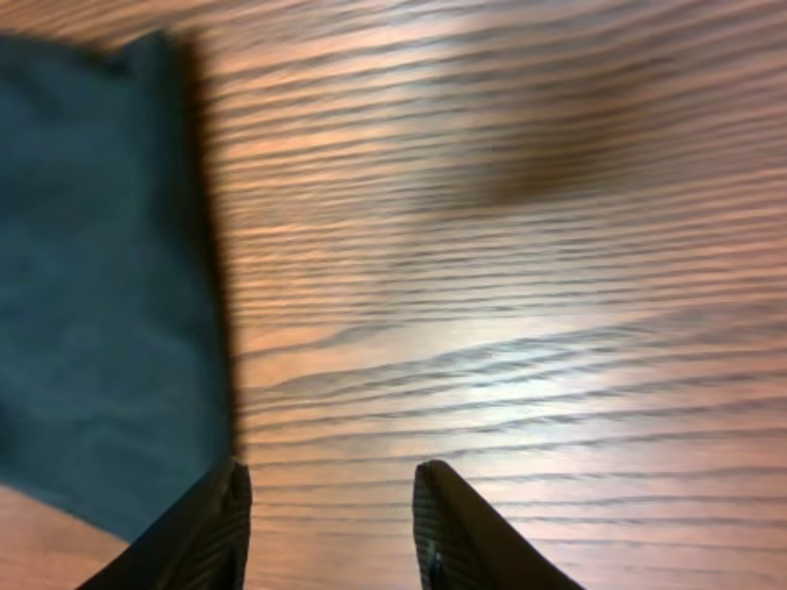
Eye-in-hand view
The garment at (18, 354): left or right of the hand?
Confirmed: left.

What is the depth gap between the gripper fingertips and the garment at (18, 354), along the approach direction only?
Estimated 10.0 cm.

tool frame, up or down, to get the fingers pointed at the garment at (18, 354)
It's down.

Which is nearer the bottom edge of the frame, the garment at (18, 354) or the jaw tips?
The jaw tips are closer to the bottom edge than the garment at (18, 354).

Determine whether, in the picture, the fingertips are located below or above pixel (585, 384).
The fingertips appear below pixel (585, 384) in the picture.

